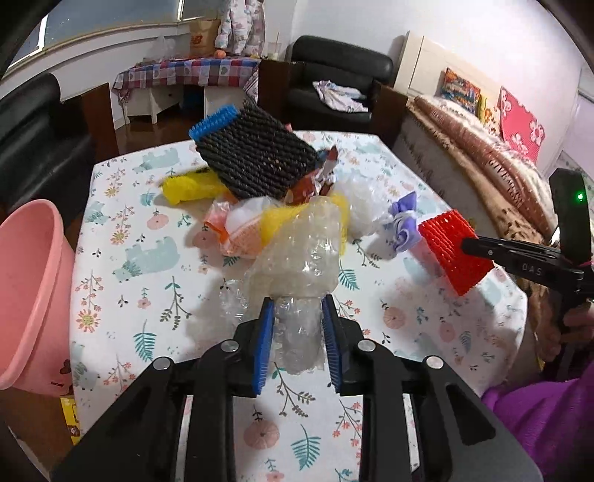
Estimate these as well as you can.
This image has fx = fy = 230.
**I want to know how far the bubble wrap seen at 297,260 is from the camera. Use mm. Return JSON.**
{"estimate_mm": 116}

**Work out how far point 304,210 is from the camera's viewpoint. Use mm. Return JSON.**
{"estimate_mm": 133}

**depth from camera for point 479,194
Use mm. Return JSON.**
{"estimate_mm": 500}

**Compare point 393,344 with point 470,203: which one is closer to the camera? Return JSON.**
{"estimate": "point 393,344"}

**Report the depth value at point 211,276. Use mm. Return JSON.**
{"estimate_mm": 167}

